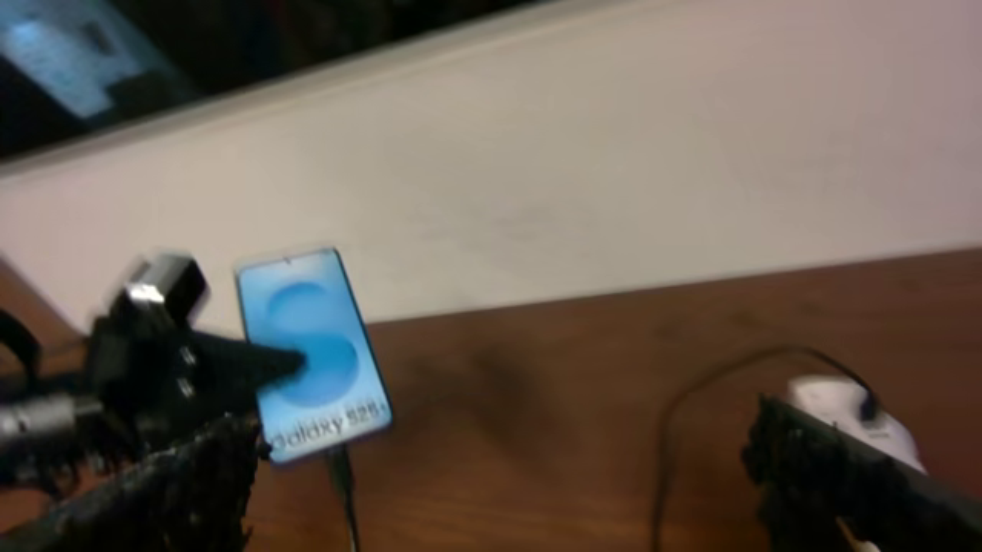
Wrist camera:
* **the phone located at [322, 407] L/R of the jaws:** Left.
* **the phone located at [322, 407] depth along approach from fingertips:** 162 mm.
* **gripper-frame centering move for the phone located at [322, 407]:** Left by 98 mm; down by 123 mm.
